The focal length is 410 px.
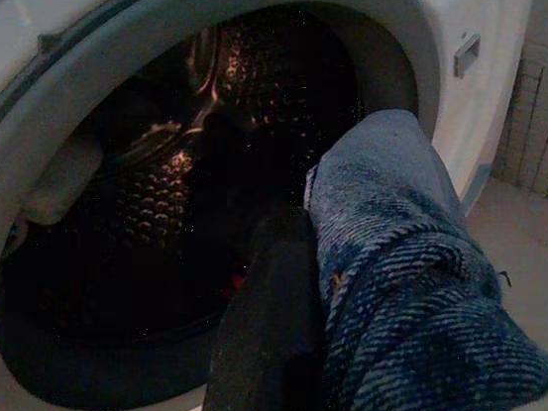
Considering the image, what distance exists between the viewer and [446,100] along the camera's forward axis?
0.290 m

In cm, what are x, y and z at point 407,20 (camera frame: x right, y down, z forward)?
(7.5, -10.4, 22.0)

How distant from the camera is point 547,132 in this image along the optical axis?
20.17 inches

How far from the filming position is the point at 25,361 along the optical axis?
0.818 ft

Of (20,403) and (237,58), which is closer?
(20,403)

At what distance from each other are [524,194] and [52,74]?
0.732m

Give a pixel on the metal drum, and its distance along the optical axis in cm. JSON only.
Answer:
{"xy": [201, 111], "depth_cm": 70.8}

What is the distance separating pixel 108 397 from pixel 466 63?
1.138 ft

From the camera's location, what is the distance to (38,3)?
127 millimetres

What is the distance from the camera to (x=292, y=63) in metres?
0.554

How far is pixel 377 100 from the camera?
1.073ft

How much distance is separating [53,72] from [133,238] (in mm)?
479

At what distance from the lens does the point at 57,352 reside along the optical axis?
0.292m

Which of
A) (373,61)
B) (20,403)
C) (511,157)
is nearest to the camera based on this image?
(20,403)

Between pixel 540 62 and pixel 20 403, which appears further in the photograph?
pixel 540 62

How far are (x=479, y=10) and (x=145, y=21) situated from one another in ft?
0.680

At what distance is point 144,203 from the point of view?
2.132 ft

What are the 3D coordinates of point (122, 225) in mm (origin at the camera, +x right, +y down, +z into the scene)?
(-225, 29, 611)
